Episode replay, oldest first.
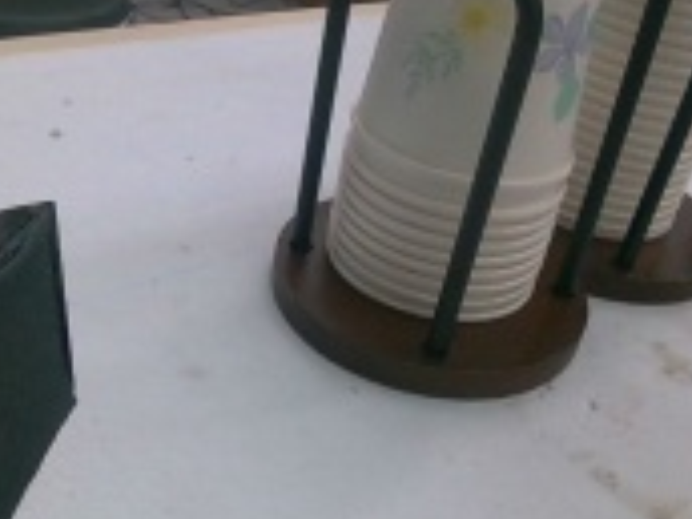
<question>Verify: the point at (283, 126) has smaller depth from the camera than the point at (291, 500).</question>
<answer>no</answer>
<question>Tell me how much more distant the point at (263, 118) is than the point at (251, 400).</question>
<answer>16.9 cm</answer>
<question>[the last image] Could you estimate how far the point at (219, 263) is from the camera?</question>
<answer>30.4 cm</answer>
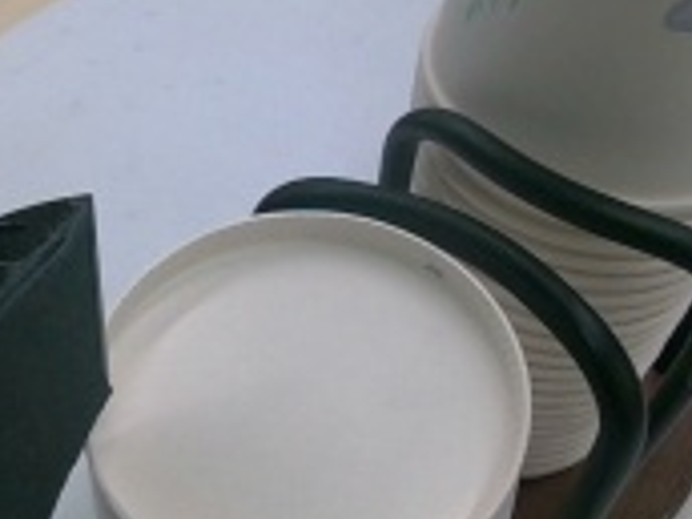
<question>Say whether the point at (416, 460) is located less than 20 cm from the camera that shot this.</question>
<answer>yes</answer>
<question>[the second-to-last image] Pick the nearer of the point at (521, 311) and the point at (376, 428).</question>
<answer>the point at (376, 428)</answer>
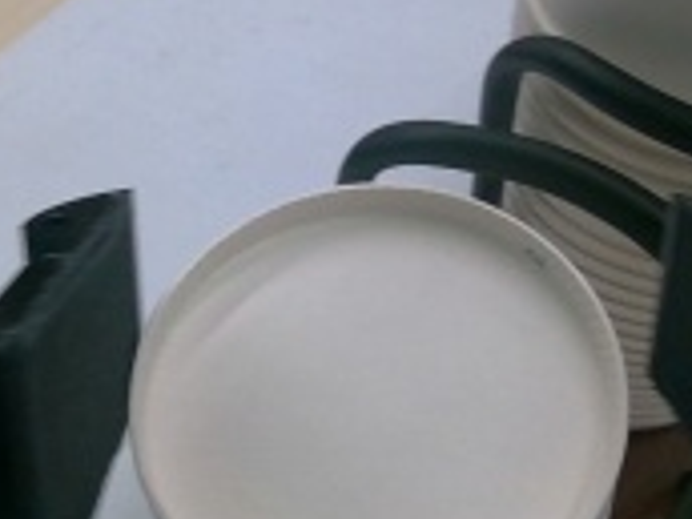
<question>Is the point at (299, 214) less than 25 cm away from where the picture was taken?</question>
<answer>yes</answer>
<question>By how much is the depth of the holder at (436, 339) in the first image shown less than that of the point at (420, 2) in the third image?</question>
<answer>8.4 cm</answer>
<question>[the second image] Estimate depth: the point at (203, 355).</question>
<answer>11.0 cm</answer>
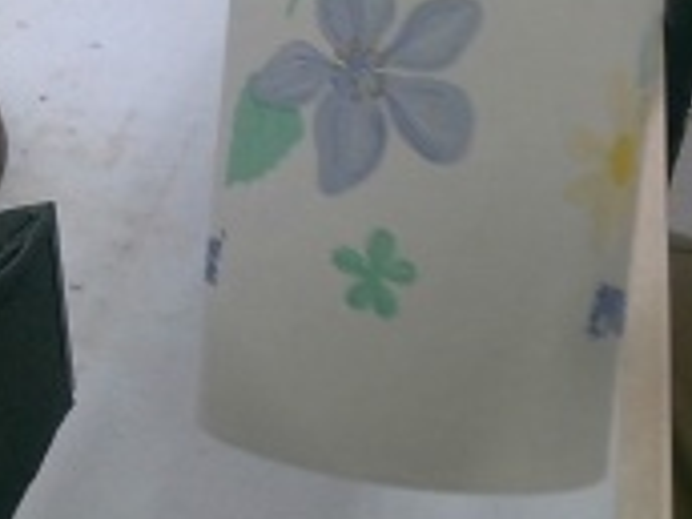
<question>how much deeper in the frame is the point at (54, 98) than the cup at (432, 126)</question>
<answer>19.9 cm</answer>
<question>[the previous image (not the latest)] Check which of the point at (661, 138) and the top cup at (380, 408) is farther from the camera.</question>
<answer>the point at (661, 138)</answer>
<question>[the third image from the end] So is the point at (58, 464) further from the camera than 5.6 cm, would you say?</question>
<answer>yes</answer>
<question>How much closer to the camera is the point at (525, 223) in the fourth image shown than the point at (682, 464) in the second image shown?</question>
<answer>13.9 cm</answer>
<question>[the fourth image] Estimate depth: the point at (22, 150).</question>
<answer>28.3 cm</answer>
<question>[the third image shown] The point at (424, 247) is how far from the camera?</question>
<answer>11.3 cm</answer>
